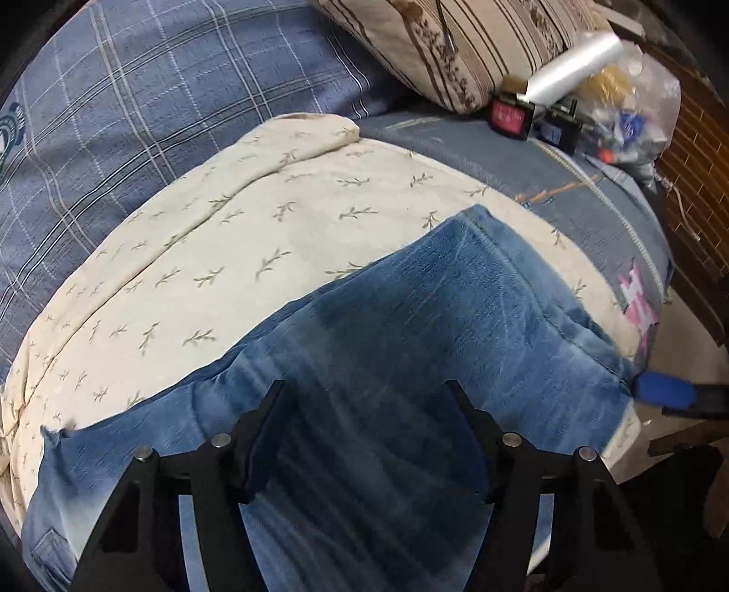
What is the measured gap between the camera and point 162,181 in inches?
10.28

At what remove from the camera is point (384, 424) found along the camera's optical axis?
0.340 ft

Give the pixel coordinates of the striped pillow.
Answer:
[455,41]

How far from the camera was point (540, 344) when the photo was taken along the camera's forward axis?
0.124 meters

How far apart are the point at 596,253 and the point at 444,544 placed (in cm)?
24.4

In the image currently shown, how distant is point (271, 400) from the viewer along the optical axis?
3.63 inches

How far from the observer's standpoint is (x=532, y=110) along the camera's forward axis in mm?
242

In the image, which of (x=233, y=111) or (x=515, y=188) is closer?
(x=515, y=188)

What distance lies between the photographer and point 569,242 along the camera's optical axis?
0.561 feet

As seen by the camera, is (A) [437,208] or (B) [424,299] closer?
(B) [424,299]

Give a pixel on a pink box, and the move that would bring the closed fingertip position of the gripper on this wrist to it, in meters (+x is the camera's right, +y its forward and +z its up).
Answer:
(510, 116), offset (0.190, 0.127, 0.290)

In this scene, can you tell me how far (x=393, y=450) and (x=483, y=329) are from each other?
0.071 m

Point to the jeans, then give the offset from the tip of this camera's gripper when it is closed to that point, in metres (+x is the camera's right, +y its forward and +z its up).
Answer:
(410,328), offset (0.021, -0.007, 0.028)

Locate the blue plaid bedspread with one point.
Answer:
(136, 91)

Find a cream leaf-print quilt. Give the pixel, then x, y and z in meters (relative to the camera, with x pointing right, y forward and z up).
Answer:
[218,237], at (-0.114, 0.193, 0.059)

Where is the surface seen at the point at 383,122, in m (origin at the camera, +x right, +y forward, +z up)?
(0.027, 0.319, 0.262)

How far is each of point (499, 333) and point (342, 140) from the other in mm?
240

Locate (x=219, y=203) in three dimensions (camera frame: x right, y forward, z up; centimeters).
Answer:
(-13.0, 21.5, 9.9)

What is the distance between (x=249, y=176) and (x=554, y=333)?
0.882ft

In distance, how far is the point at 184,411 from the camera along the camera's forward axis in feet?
0.347

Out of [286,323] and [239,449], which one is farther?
[286,323]

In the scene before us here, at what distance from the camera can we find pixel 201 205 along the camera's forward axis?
21.9 centimetres
